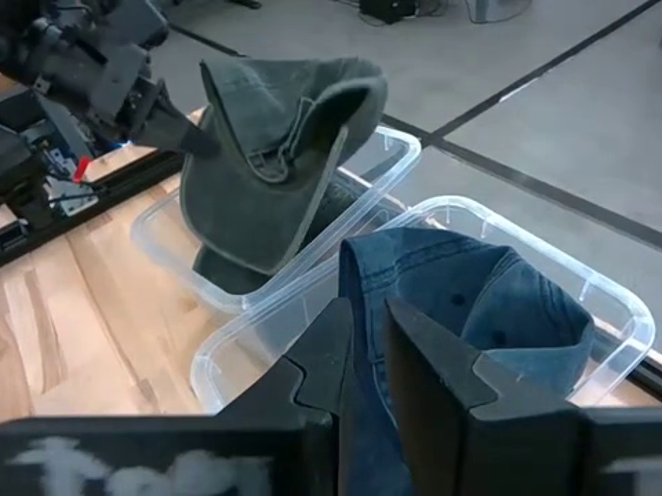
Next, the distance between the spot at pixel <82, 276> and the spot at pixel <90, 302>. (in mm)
They're about 58 mm apart.
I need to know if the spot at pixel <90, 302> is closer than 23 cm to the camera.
nope
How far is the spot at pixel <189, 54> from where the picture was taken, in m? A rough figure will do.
Its depth is about 3.63 m.
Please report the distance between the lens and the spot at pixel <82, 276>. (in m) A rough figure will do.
0.61 m or so.
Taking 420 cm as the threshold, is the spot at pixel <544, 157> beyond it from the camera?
nope
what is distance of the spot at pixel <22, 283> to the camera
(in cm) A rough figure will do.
It's 62 cm away.
